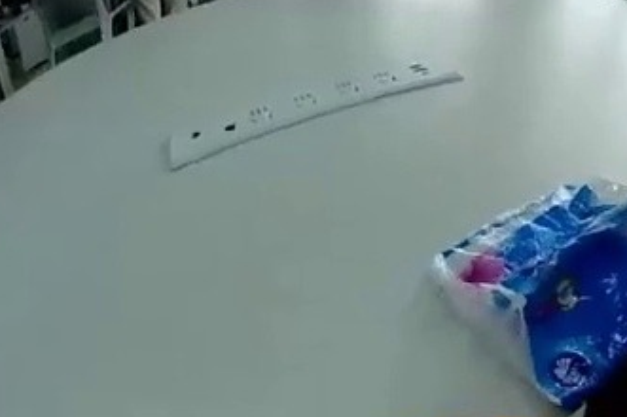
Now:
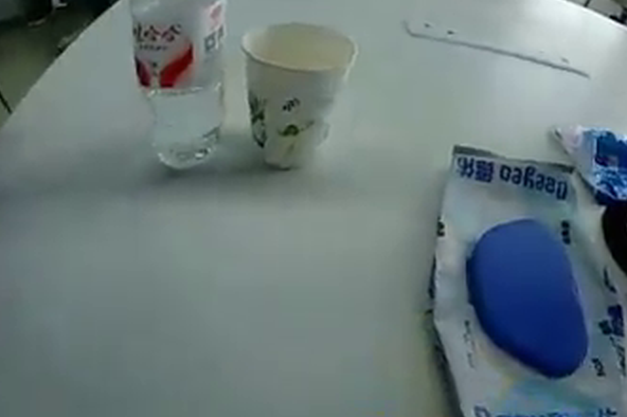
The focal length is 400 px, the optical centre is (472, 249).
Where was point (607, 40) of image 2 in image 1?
[472, 3]
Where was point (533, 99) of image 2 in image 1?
[384, 203]
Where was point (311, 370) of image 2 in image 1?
out of view
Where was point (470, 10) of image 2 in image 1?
[270, 56]
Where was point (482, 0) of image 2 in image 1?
[289, 29]
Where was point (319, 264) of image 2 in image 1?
out of view
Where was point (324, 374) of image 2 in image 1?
out of view
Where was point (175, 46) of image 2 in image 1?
out of view
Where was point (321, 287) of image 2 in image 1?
out of view
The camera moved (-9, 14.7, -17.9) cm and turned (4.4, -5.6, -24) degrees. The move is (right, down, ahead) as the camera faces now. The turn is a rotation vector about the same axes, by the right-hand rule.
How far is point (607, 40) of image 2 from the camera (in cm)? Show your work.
Match in image 1: (472, 3)
Lens distortion: too large to triangulate
Depth ≈ 84.2 cm
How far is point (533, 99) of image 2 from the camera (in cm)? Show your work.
Match in image 1: (384, 203)
Lens distortion: too large to triangulate
Depth ≈ 43.5 cm
